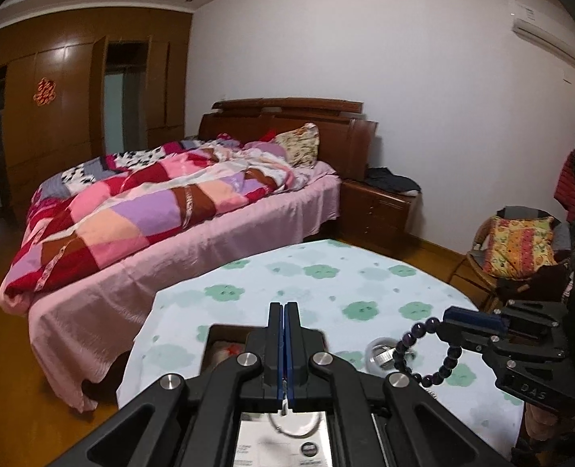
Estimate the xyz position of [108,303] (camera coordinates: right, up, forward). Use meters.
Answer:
(-0.562, -0.212, 0.606)

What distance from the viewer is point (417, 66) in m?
1.401

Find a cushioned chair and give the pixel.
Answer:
(514, 246)

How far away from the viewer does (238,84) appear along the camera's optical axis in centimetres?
243.9

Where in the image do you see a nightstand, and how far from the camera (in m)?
(382, 206), 1.599 m

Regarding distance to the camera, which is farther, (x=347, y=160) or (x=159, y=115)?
(x=159, y=115)

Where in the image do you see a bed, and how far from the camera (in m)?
[197,242], 0.899 m

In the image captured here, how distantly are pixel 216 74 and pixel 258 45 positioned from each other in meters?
0.747

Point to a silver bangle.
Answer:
(380, 354)

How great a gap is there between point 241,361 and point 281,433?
212 mm

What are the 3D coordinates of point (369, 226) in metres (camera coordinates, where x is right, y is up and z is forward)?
(0.585, 0.056, 1.706)

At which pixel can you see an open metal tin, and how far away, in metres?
[217,332], 0.294 metres

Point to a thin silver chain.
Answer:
(294,431)

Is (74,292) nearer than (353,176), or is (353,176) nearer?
(74,292)

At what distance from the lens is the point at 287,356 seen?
81 millimetres

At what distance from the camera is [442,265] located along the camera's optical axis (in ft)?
5.470

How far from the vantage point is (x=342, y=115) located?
1.836 m

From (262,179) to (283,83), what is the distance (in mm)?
1412

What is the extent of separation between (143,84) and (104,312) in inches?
122.42

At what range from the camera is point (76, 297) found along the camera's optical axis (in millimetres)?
521

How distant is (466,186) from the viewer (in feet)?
4.964

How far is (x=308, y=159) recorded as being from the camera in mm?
1773

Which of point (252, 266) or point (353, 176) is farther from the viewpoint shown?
point (353, 176)
